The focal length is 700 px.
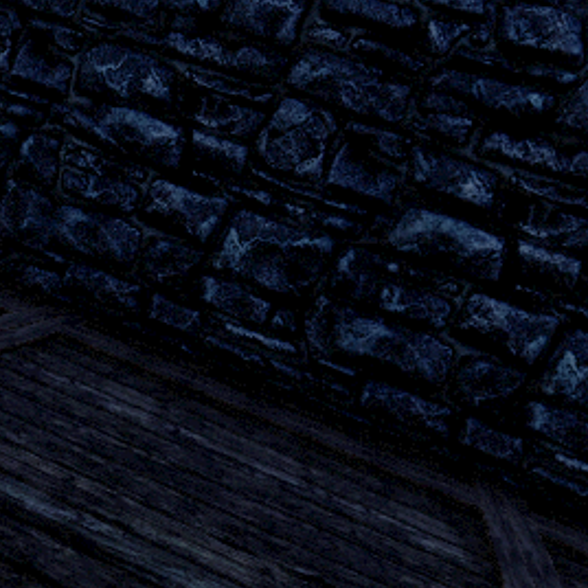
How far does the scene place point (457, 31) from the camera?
15.0 feet

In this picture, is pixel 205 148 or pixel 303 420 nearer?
pixel 303 420

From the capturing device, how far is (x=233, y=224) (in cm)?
468

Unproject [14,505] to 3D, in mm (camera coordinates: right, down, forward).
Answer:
(-966, 728, 2294)

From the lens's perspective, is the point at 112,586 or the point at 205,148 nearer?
the point at 112,586

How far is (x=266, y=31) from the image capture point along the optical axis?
4.70m

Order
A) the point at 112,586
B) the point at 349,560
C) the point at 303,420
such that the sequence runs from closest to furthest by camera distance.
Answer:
1. the point at 112,586
2. the point at 349,560
3. the point at 303,420

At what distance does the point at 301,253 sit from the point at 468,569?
2.19 metres

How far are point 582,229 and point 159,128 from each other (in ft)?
9.03

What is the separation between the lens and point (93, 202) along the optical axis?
4.85m

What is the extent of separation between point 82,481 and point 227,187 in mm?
2556

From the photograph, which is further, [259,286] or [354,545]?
[259,286]

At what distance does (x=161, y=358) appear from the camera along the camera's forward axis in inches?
175

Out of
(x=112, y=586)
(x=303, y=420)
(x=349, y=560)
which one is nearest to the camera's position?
(x=112, y=586)

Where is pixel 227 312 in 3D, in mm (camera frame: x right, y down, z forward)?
(-474, 131, 4710)

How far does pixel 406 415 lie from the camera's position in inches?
181

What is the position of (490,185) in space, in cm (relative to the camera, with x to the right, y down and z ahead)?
(117, -66, 450)

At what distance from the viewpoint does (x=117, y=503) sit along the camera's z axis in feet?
8.45

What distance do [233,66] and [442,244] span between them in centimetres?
180

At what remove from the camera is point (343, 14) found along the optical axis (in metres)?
4.59

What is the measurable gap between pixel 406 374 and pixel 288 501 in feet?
5.39

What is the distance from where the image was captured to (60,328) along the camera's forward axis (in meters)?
4.29

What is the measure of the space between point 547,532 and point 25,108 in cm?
428
